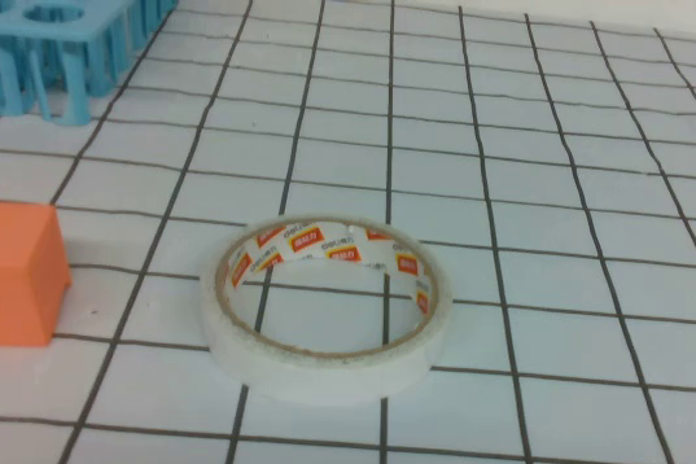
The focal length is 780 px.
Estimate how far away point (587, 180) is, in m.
0.41
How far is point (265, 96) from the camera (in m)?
0.44
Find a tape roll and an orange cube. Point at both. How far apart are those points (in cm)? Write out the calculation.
Tape roll: pixel (287, 372), depth ≈ 26.5 cm
Orange cube: pixel (25, 271), depth ≈ 25.4 cm
Gap in the image plane ≈ 8.9 cm
Depth gap = 26.5 − 25.4 = 1.1 cm
Distance = √(gap in the image plane² + depth gap²) = √(8.9² + 1.1²) = 9.0 cm
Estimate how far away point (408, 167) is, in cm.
40.2
